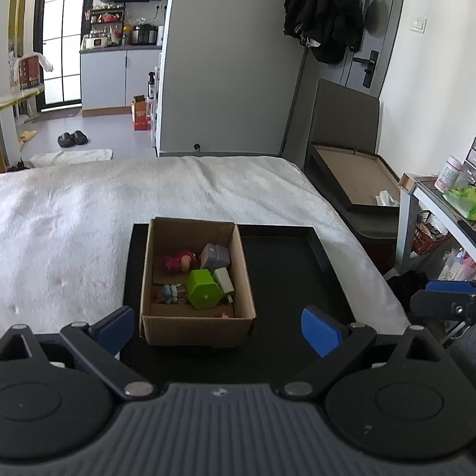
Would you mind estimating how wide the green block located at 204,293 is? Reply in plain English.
Width-wise, the green block located at 204,293 comes in at 50 millimeters.

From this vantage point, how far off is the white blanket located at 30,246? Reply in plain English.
The white blanket located at 30,246 is at a depth of 491 millimeters.

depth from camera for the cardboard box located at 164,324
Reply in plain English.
The camera is separated from the cardboard box located at 164,324 by 330 millimeters.

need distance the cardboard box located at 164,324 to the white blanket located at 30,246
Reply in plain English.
The distance of the cardboard box located at 164,324 from the white blanket located at 30,246 is about 388 millimeters.

